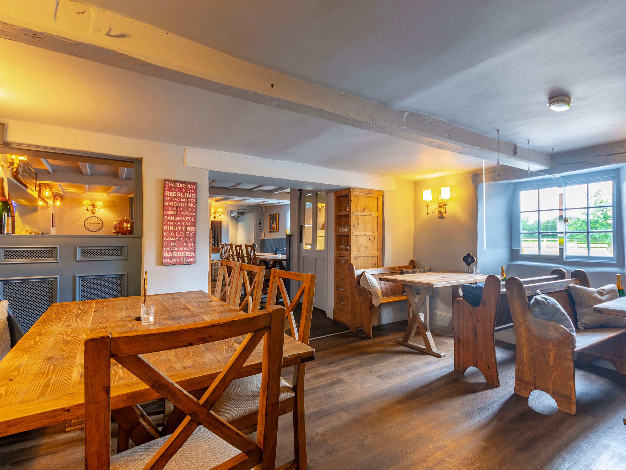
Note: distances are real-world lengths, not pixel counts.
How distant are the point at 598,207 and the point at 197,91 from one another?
4.34 m

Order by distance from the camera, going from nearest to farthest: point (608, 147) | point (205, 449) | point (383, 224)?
point (205, 449) → point (608, 147) → point (383, 224)

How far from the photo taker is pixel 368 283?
421 cm

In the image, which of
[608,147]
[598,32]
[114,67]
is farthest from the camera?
[608,147]

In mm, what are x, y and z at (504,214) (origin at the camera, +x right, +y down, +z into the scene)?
(2639, -276, 4423)

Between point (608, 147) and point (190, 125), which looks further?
point (608, 147)

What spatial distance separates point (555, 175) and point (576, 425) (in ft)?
8.97

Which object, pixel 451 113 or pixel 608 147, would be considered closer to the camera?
pixel 451 113

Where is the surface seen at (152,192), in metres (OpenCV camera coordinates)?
(-1.57, -0.42, 3.17)

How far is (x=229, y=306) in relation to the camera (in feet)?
6.83

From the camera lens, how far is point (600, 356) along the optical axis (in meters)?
3.07

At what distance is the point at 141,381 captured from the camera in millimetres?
954

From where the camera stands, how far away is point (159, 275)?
3189 millimetres

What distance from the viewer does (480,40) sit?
4.99ft

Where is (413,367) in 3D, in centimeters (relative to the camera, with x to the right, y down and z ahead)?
(98, 128, 311)

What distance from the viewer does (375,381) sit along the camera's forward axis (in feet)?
9.21

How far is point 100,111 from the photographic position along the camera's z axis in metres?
2.44

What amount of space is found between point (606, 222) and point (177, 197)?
4.67 meters

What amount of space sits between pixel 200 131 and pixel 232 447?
99.6 inches

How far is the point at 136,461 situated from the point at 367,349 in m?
2.97

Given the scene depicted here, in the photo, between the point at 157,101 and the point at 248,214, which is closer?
the point at 157,101

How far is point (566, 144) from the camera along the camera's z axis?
3.29 metres

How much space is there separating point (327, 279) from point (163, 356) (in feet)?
13.0
